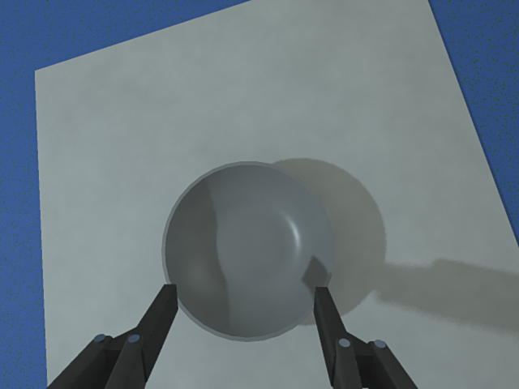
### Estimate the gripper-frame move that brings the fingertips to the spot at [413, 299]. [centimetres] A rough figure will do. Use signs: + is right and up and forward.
[12, -3, 5]

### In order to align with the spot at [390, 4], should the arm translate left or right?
right

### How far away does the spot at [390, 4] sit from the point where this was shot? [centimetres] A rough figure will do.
27

